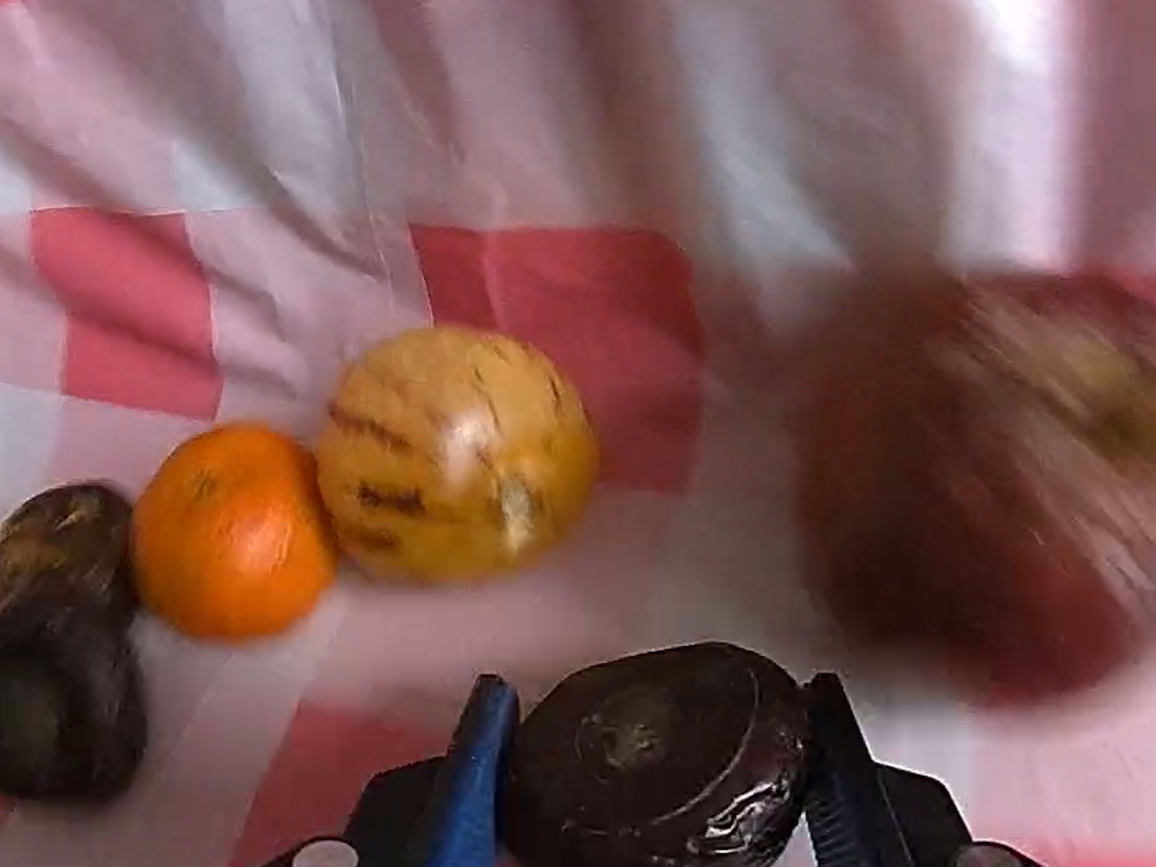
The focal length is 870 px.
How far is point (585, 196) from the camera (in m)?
0.141
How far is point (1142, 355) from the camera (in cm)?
9.9
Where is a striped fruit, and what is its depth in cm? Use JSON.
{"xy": [454, 451], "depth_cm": 12.7}
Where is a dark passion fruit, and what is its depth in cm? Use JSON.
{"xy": [659, 798], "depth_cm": 9.7}
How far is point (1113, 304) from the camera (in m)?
0.105
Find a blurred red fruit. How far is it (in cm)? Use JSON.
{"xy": [1017, 477], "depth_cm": 9.4}
